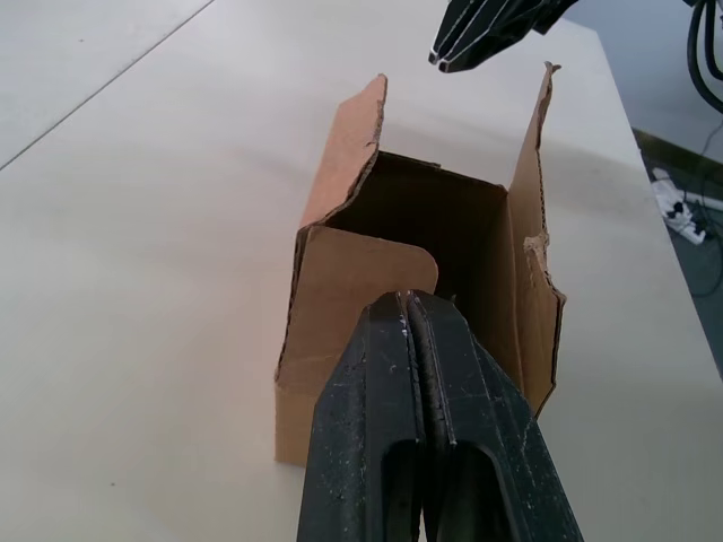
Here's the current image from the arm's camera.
Depth of the spot at pixel <414, 401> from the viewer, in centimetres?
6.1cm
Which is more close to camera, the spot at pixel <299, 391> or the spot at pixel <503, 29>?
the spot at pixel <299, 391>
Please tell me the depth of the spot at pixel <351, 381> as seen from the camera. Measure in centimetres.
6.6cm
Distance of the spot at pixel <318, 311> from the lens, in centimetres?
10.1cm
